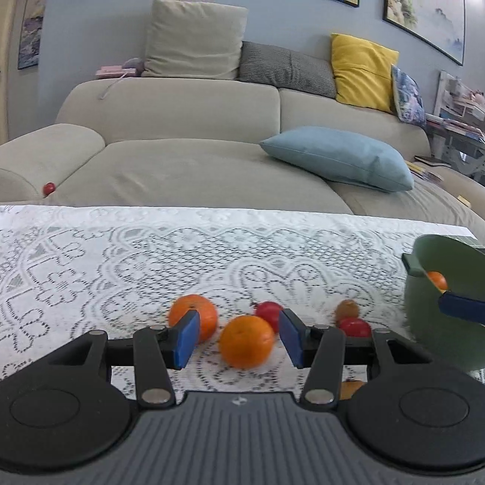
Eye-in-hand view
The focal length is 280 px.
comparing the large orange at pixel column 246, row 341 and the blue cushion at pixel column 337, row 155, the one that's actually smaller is the large orange.
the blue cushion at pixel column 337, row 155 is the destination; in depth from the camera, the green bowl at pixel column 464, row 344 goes farther
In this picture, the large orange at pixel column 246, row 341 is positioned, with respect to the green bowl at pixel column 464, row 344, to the left.
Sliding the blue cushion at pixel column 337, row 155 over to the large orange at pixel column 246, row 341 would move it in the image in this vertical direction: down.
